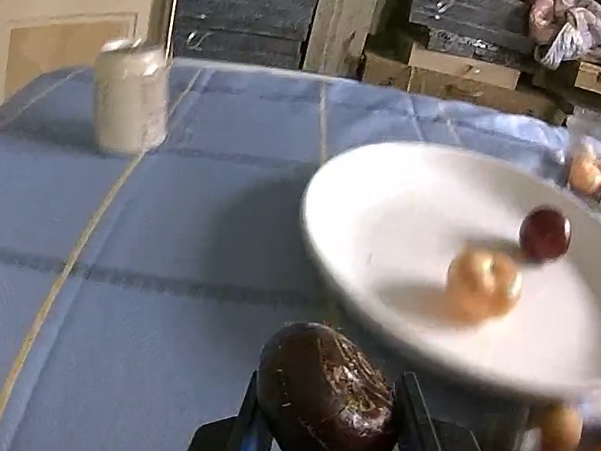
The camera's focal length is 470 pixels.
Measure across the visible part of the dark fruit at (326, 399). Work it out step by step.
Real size ~ 3.0 cm
Endpoints: (276, 441), (370, 363)
Size in the image = sqrt((370 - 276)**2 + (441 - 363)**2) = 122 px
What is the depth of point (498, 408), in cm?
22.4
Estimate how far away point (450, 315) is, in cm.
26.4
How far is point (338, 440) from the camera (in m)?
0.102
